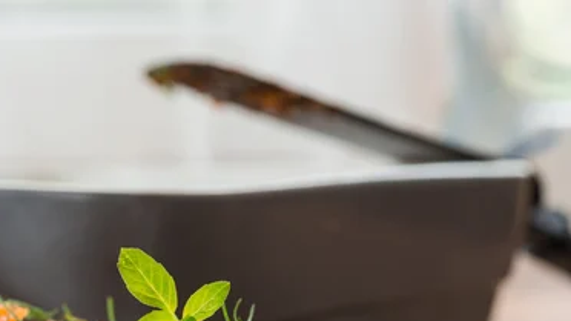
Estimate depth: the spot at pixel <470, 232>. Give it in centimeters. 72.0 centimeters.
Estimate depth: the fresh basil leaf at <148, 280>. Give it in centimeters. 44.3 centimeters.
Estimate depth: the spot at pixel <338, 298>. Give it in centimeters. 67.1 centimeters.
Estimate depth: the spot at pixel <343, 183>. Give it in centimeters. 66.3 centimeters.
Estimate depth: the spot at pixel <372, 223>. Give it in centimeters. 67.5 centimeters.
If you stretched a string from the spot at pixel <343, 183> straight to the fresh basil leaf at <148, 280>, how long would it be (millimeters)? 232 millimeters.
